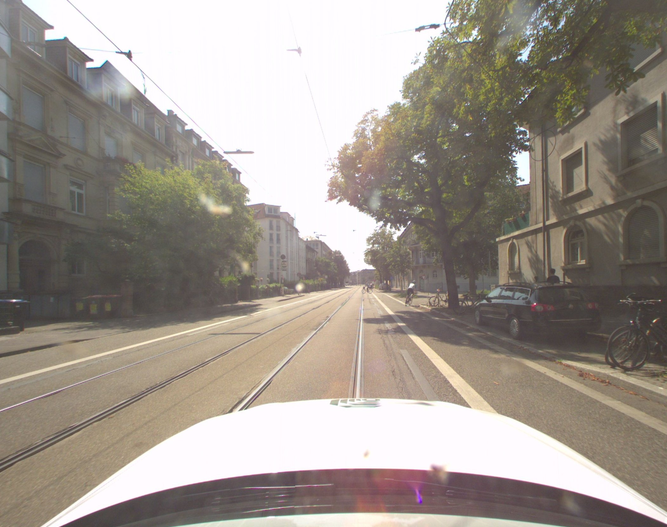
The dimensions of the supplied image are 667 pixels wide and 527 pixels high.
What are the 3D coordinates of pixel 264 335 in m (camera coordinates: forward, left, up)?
(9.22, 2.05, -2.13)

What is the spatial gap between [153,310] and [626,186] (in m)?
21.9

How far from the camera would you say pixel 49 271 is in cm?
1799

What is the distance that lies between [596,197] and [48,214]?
26.0 metres

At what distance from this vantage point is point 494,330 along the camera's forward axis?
9226mm

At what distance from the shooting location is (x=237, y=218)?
26.5m

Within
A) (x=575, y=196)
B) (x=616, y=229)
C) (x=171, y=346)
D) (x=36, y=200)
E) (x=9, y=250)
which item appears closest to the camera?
(x=171, y=346)

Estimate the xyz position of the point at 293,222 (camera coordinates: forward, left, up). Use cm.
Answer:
(8079, 1015, 1018)

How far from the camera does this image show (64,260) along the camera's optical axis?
1644 centimetres

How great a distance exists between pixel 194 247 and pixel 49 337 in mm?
9785

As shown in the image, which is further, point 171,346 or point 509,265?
point 509,265

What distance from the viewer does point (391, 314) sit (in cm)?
1459

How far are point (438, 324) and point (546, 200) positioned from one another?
877cm

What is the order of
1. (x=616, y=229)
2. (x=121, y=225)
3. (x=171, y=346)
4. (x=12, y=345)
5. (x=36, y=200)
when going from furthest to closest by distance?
(x=121, y=225) > (x=36, y=200) > (x=616, y=229) > (x=12, y=345) > (x=171, y=346)

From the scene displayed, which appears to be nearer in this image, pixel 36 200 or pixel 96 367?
pixel 96 367

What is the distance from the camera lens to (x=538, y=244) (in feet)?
49.7

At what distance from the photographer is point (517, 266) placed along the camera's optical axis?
57.0 ft

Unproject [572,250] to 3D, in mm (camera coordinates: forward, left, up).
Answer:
(12821, -10393, 553)

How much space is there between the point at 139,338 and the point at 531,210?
18.2 metres

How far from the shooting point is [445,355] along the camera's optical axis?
592cm

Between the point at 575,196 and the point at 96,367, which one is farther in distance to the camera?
the point at 575,196

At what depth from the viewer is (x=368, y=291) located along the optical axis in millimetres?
48290

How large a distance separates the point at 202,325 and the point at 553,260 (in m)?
15.8
